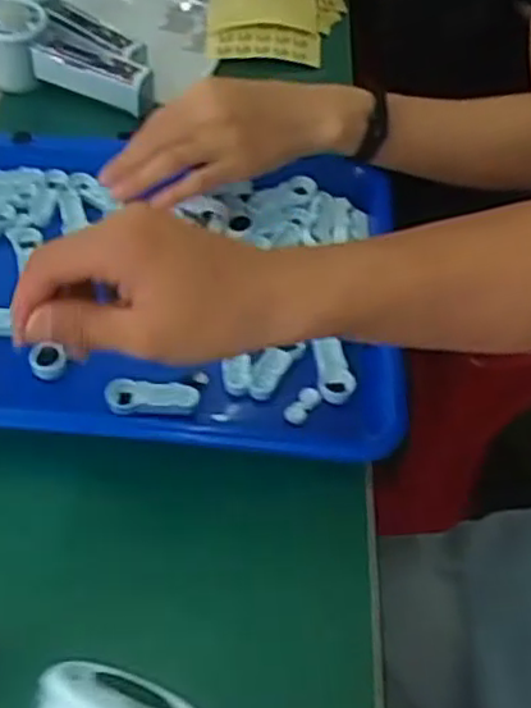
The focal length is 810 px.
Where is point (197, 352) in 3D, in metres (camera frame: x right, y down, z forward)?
(-0.029, -0.001, 0.340)

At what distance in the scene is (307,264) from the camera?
1.179ft

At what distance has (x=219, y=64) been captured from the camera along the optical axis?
67.7cm

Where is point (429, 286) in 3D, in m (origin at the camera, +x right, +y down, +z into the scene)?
(0.072, -0.031, 0.362)

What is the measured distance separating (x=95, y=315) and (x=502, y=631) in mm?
304

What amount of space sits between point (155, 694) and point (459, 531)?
320 millimetres

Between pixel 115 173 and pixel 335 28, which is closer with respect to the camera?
pixel 115 173

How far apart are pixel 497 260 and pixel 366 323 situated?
0.214 feet

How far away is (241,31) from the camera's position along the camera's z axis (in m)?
0.70

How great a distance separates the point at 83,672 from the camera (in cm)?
27.9

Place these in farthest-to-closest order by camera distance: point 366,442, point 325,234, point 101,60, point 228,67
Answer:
point 228,67 > point 101,60 > point 325,234 > point 366,442

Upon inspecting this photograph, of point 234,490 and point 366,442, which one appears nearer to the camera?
point 366,442

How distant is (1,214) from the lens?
542mm

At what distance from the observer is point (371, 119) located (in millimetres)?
515

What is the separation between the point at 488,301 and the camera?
372 mm

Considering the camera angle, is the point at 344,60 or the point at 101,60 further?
the point at 344,60

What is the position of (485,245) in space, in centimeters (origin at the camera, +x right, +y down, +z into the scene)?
(10.1, -5.1, 37.6)

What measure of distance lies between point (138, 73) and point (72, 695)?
479mm

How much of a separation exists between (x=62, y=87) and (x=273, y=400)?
340 mm

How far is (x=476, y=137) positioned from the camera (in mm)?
536

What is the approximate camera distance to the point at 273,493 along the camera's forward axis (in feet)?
1.56

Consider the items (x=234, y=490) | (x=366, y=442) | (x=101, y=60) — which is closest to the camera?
(x=366, y=442)

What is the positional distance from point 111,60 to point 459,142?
0.919 ft
